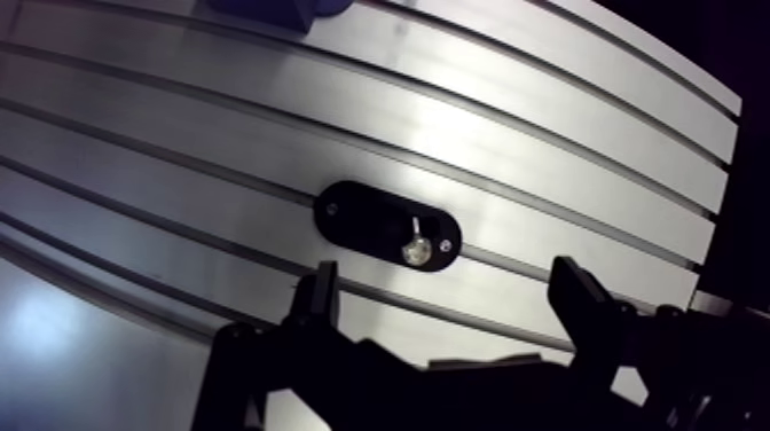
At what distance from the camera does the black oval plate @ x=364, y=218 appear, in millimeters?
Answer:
Its depth is about 297 millimeters.
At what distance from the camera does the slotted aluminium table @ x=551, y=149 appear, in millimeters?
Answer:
Its depth is about 303 millimeters.
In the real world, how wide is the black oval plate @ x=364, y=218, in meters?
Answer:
My estimate is 0.044 meters.
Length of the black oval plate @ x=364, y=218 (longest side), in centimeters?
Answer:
It measures roughly 10.6 centimeters.
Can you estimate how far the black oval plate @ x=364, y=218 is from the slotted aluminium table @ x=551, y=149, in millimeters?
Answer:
roughly 147 millimeters
